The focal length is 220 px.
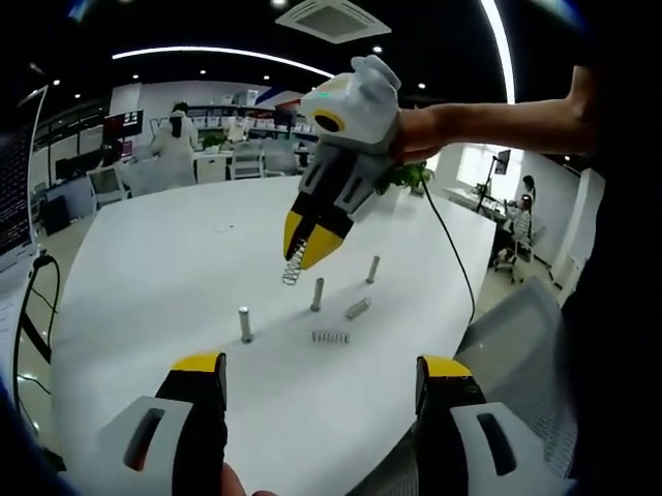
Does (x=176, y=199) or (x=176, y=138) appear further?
(x=176, y=138)

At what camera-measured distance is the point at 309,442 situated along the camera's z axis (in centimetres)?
16.1

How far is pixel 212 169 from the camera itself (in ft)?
8.049

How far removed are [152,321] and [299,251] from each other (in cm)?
25.7

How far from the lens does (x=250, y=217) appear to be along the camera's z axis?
631 millimetres

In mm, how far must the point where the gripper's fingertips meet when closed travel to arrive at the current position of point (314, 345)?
175

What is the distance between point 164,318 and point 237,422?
192 mm

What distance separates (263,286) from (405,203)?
40.83 inches

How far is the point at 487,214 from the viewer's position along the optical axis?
2394mm

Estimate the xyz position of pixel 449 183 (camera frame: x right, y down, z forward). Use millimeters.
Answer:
(3084, -1854, 4617)

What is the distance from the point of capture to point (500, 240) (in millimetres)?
2399

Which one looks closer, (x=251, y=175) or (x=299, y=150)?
(x=251, y=175)

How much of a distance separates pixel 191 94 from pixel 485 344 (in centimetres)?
621.6

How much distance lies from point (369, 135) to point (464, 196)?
3411mm

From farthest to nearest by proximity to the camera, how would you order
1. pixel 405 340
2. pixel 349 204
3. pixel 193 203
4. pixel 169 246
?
1. pixel 193 203
2. pixel 169 246
3. pixel 405 340
4. pixel 349 204

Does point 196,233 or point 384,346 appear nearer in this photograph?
point 384,346

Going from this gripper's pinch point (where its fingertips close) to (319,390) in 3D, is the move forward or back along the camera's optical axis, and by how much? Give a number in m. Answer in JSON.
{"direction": "forward", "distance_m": 0.105}

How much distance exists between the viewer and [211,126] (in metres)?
4.120

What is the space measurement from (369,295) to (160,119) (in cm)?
588.3

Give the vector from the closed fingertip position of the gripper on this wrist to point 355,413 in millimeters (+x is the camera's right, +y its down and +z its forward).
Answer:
(29, 115, 82)

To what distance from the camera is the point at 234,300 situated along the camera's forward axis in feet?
1.067

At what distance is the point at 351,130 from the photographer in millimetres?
151

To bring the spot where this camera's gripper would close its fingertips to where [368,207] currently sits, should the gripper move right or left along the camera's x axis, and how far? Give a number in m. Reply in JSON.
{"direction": "right", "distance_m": 0.035}

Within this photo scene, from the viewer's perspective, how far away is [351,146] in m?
0.184

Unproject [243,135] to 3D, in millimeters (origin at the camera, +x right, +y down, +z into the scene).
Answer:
(-1712, -2547, 3844)

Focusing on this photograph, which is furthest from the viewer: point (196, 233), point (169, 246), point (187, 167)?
point (187, 167)

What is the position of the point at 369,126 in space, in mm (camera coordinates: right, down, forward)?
(34, -100, 144)
